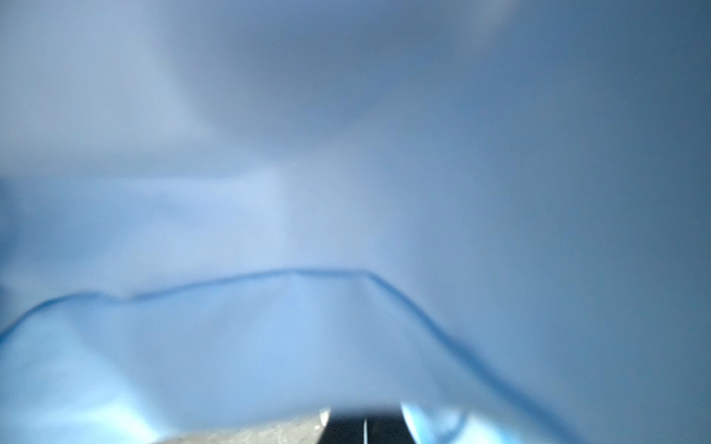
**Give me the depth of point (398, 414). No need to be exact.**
About 6 centimetres.

